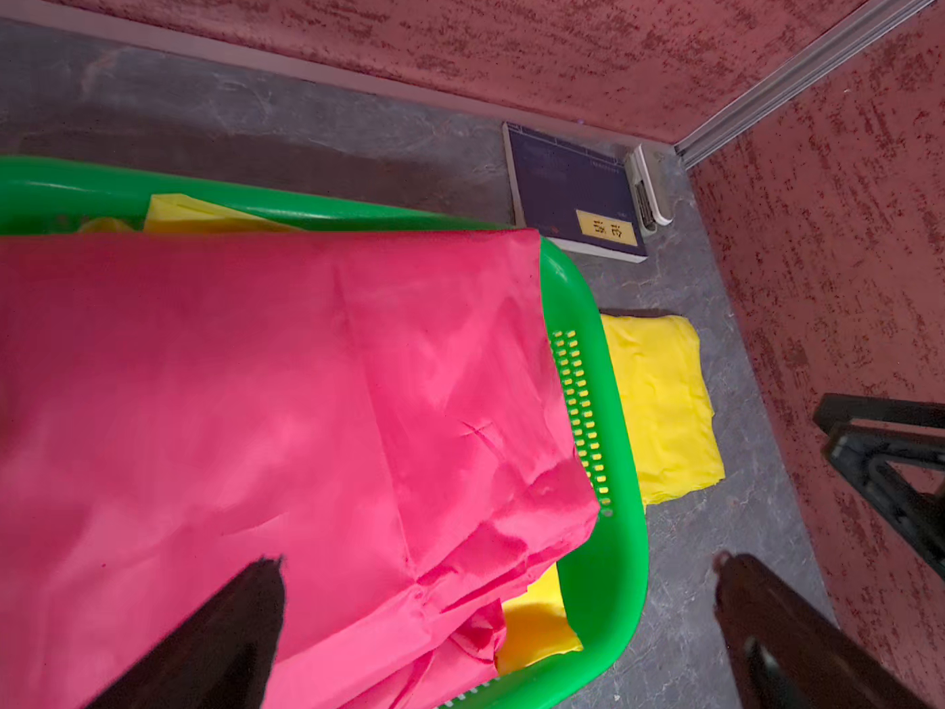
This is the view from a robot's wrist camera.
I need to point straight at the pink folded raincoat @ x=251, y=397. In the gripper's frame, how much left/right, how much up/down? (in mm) 104 mm to the left / 24 mm down
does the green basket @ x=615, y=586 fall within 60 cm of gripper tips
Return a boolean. true
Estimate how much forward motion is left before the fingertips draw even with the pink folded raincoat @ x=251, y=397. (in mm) 93 mm
